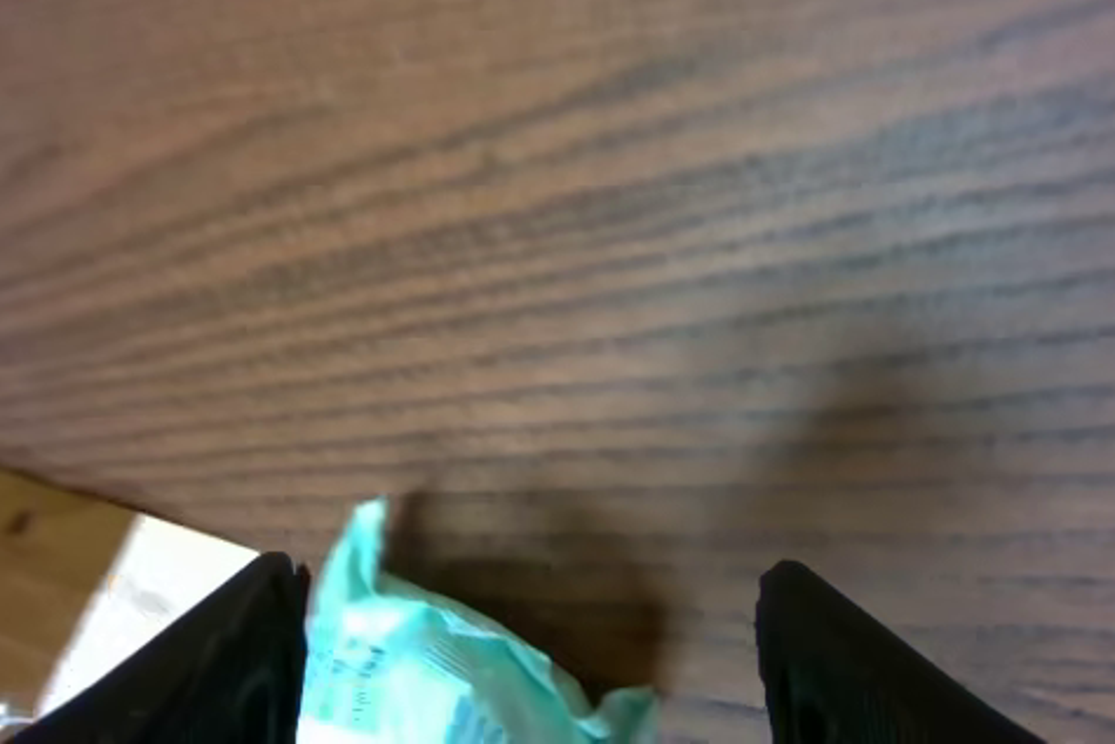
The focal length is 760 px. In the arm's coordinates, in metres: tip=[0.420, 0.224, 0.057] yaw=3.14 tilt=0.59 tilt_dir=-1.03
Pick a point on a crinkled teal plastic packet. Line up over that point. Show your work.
Crinkled teal plastic packet: at (426, 677)
Spot straight below the gripper: (653, 513)
Error right in the picture ≈ -0.033 m
Error up in the picture ≈ -0.025 m
Picture right, in the arm's axes = (cos(yaw), sin(yaw)) = (cos(3.14), sin(3.14)) = (-1.000, 0.002)
Picture up, in the arm's axes = (-sin(yaw), cos(yaw)) = (-0.002, -1.000)
Move = error right · picture right + error up · picture up = -0.033 · (-1.000, 0.002) + (-0.025) · (-0.002, -1.000) = (0.033, 0.025) m
Target = tip + move = (0.420, 0.224) + (0.033, 0.025) = (0.453, 0.249) m
Distance to move = √(0.033² + 0.025²) = 0.041 m
Already lined up (within 0.02 m)? 0.041 ≥ 0.02, so no
